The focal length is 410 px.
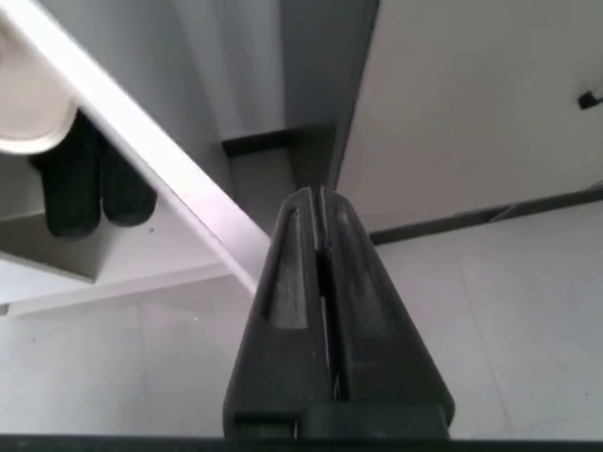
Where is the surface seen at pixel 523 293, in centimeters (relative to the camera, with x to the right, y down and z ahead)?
(51.4, 15.6, 96.6)

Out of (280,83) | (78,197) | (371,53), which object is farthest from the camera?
(280,83)

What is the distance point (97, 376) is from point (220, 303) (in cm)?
32.6

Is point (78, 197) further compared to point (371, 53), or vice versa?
point (78, 197)

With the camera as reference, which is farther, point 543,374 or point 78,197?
point 543,374

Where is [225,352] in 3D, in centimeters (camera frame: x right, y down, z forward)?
(-17.4, 28.8, 93.1)

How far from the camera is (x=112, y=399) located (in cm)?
91.3

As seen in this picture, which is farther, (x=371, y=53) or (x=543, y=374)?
(x=543, y=374)

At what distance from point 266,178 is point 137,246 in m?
0.349

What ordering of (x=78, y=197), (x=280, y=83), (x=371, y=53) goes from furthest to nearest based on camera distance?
(x=280, y=83)
(x=78, y=197)
(x=371, y=53)

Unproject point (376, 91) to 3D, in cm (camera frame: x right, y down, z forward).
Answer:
(5.7, -10.3, 31.4)

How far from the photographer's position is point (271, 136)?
0.983 meters

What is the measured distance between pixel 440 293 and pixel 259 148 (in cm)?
55.5

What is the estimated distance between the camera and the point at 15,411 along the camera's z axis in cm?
90.5

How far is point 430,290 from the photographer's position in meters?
0.967

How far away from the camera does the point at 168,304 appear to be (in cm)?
94.9

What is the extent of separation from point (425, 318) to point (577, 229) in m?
0.430

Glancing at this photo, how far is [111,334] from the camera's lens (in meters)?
0.938

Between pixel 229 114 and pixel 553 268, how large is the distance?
825mm

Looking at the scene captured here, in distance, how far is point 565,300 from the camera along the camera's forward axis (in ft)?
3.160

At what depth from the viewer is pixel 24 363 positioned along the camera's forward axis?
0.927 meters

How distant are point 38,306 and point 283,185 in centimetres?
64.1

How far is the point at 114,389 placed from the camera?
91.7 cm
